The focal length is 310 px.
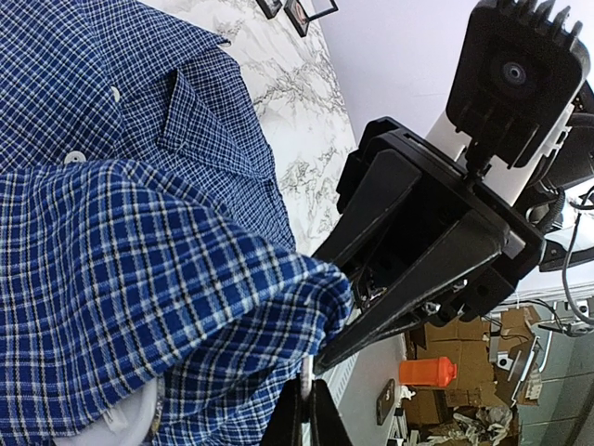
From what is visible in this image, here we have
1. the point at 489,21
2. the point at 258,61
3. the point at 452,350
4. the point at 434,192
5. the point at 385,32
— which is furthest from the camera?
the point at 452,350

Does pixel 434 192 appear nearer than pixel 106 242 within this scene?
No

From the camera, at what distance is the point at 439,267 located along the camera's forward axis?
0.100 m

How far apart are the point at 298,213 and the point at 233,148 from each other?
0.151m

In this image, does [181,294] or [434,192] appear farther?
[434,192]

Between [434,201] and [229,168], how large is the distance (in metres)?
0.200

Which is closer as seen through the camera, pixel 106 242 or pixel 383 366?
pixel 106 242

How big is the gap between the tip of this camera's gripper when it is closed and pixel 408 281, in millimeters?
50

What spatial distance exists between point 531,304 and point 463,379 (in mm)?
2134

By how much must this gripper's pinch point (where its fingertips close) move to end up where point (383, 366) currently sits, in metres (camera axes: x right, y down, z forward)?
(0.193, 0.278, 0.596)

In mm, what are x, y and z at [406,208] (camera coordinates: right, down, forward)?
(46, -9, 136)

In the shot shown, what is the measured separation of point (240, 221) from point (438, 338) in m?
2.423

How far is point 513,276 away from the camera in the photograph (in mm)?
123

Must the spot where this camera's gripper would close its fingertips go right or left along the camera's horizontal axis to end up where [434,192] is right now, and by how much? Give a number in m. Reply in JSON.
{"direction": "right", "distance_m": 0.053}

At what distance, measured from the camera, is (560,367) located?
214.8 centimetres

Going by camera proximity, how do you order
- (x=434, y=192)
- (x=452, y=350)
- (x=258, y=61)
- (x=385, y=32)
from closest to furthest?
(x=434, y=192)
(x=258, y=61)
(x=385, y=32)
(x=452, y=350)

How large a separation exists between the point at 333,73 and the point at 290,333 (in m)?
0.685

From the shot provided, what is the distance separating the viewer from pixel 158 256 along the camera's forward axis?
7.3 cm

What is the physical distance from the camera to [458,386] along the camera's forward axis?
2.375 m

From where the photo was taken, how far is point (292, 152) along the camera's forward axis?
0.418 m

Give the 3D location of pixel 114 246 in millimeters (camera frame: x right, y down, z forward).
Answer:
(-50, 5, 72)

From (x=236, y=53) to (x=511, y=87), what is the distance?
32.8cm

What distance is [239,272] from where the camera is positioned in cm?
7.4

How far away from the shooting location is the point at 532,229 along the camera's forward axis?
112mm

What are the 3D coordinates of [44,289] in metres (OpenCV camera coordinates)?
(-0.087, 0.020, 0.079)

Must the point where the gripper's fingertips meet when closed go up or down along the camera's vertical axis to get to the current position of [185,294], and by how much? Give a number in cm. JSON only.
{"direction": "up", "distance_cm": 3.8}

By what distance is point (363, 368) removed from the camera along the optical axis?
0.557 meters
